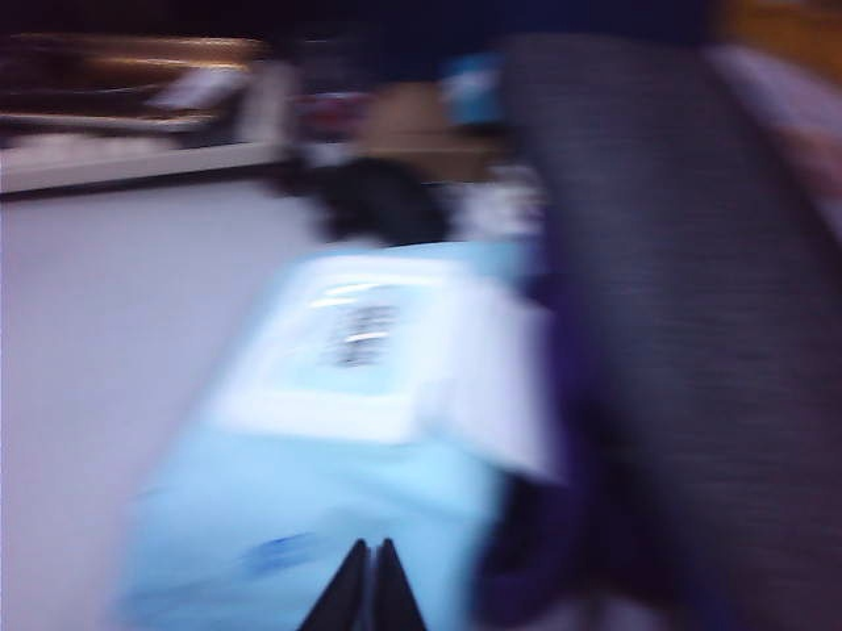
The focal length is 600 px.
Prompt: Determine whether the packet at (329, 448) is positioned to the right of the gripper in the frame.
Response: nope

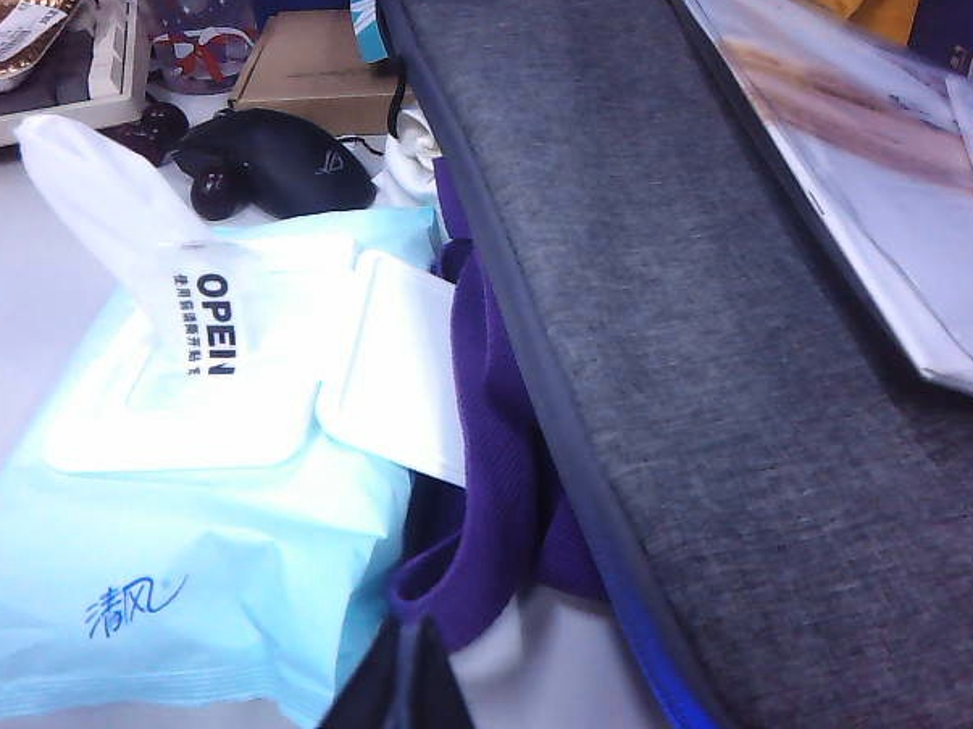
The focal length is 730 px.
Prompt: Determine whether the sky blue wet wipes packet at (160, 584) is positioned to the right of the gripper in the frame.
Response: nope

